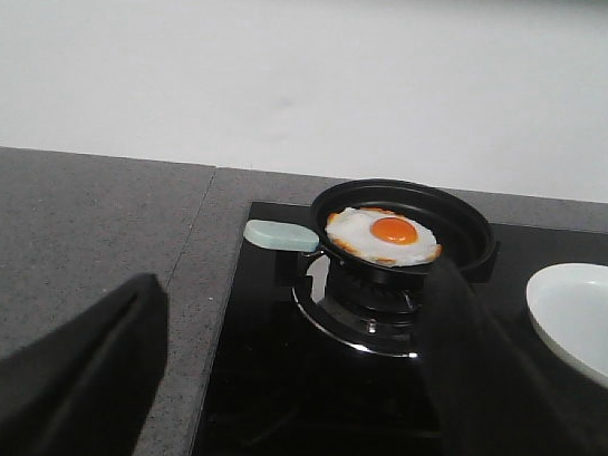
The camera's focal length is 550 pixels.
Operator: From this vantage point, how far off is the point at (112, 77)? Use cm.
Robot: 70.9cm
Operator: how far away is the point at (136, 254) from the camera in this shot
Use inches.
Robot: 22.6in
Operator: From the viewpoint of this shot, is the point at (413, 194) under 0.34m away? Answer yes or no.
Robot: no
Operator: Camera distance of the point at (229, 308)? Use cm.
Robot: 50.6cm
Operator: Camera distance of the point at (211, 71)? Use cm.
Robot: 70.3cm
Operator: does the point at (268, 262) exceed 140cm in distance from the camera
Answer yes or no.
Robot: no
